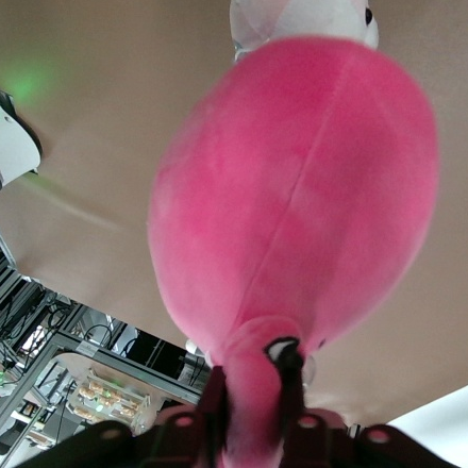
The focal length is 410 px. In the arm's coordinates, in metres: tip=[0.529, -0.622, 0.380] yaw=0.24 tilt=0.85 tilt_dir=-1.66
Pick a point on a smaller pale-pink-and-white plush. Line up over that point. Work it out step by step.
Smaller pale-pink-and-white plush: at (300, 16)
Spot straight below the gripper: (406, 28)
Offset right in the picture ≈ -0.049 m
Offset up in the picture ≈ 0.070 m
Picture right, in the arm's axes = (cos(yaw), sin(yaw)) = (cos(0.24), sin(0.24)) = (0.971, 0.238)
Picture up, in the arm's axes = (-sin(yaw), cos(yaw)) = (-0.238, 0.971)
Move = offset right × picture right + offset up × picture up = -0.049 × (0.971, 0.238) + 0.070 × (-0.238, 0.971) = (-0.064, 0.056) m
Goal = tip + move = (0.529, -0.622) + (-0.064, 0.056) = (0.465, -0.566) m
Distance to move = √((-0.064)² + 0.056²) = 0.085 m
Lined up before moving (within 0.02 m)? 0.085 ≥ 0.02, so no
